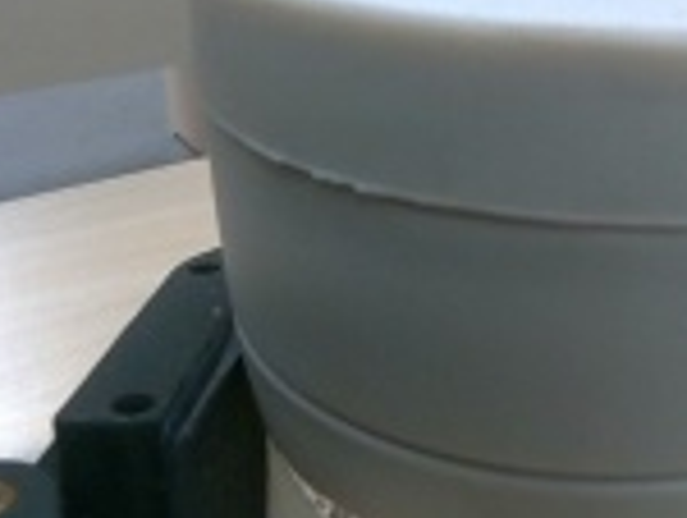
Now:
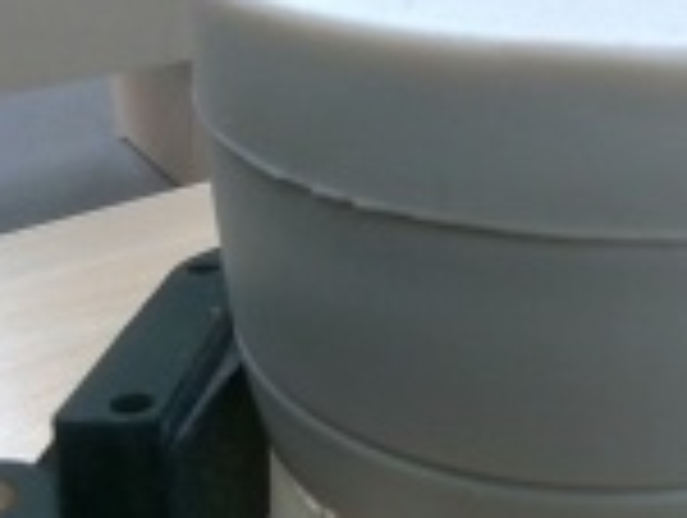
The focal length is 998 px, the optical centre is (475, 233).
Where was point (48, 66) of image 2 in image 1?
[104, 56]
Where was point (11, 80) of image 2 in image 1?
[68, 69]
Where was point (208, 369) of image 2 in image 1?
on the gripper
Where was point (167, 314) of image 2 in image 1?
on the gripper
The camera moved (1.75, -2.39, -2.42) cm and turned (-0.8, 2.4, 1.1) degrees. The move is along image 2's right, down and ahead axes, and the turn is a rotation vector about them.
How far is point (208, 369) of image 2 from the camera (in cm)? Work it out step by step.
Match in image 1: it moves with the camera, so can't triangulate
Depth ≈ 7.8 cm
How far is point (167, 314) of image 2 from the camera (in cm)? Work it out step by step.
Match in image 1: it moves with the camera, so can't triangulate
Depth ≈ 8.4 cm
